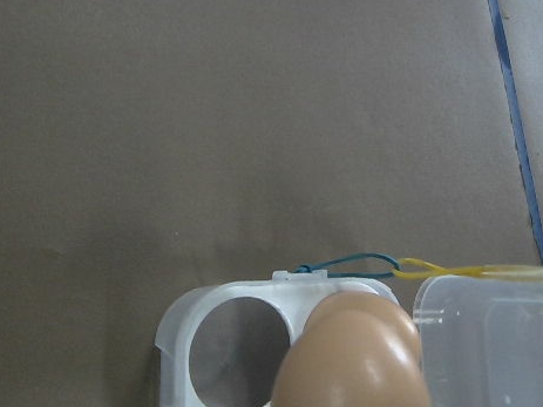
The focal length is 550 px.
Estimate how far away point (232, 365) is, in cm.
21.8
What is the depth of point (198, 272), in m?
0.23
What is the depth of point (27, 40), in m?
0.22
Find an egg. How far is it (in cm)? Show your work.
Location: (348, 380)
Edge pixels: (279, 371), (420, 371)
Span in the image = 420 - 279 = 141 px
Actual span ≈ 4.1 cm
Depth = focal length × actual span / span in the image = 550 × 4.1 / 141 = 16.0 cm
